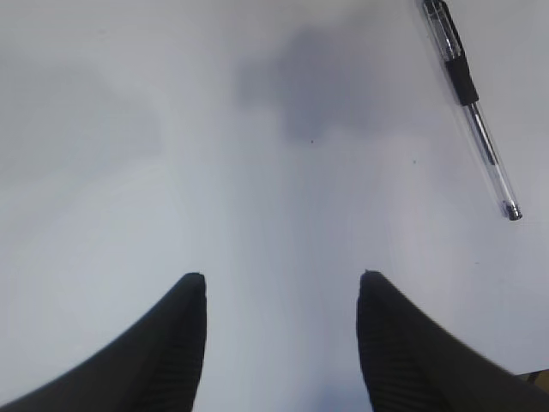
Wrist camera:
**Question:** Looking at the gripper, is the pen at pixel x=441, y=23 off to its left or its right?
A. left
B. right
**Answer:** B.

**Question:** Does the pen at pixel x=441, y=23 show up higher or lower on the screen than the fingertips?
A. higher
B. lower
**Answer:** A.

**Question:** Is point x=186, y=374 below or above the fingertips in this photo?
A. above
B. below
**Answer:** B.

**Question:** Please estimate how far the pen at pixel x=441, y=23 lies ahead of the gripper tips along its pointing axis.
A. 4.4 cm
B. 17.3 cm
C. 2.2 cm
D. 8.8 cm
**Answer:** B.

